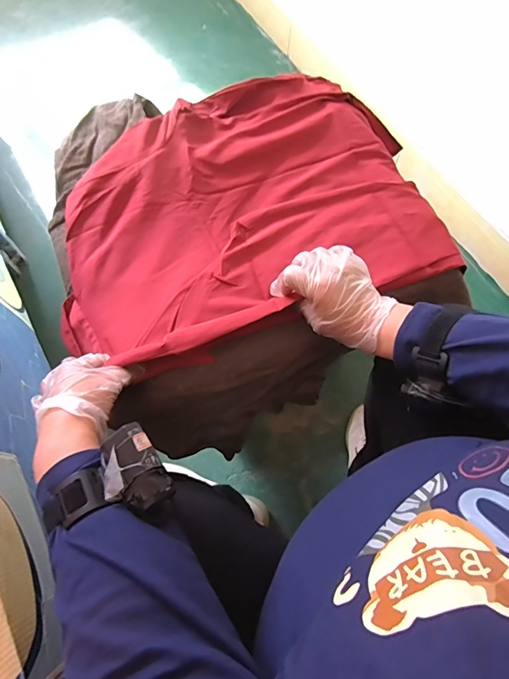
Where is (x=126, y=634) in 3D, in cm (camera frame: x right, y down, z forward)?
(-8.3, 19.2, 26.2)

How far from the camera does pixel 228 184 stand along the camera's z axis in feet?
2.02

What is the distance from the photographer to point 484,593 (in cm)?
19.4

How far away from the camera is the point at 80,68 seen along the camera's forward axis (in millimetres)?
1398

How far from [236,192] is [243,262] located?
13.8 cm

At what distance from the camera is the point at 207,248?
0.58 meters

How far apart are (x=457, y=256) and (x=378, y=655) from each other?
21.21 inches

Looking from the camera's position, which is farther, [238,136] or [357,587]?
[238,136]

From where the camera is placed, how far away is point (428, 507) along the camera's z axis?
253 mm

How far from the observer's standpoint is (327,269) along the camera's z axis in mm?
466

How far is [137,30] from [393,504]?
1.79 m

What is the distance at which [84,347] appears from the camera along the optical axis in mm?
569

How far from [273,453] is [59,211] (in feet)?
2.02

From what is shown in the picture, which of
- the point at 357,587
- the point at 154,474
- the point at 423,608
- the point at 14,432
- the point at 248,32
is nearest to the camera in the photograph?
the point at 423,608

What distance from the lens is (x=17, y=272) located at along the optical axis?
1.03 meters

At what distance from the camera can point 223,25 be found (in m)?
1.47

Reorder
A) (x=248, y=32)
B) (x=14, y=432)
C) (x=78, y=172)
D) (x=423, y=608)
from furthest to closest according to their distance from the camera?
(x=248, y=32) > (x=78, y=172) > (x=14, y=432) > (x=423, y=608)

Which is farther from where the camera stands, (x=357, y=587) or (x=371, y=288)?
(x=371, y=288)

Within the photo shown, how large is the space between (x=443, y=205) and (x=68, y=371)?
1025 millimetres

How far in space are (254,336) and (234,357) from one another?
3.7cm

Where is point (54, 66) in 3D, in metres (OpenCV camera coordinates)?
(-0.692, -0.943, 1.389)

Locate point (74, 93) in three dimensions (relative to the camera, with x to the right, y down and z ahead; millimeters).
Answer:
(-602, -823, 1349)

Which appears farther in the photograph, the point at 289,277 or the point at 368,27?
the point at 368,27
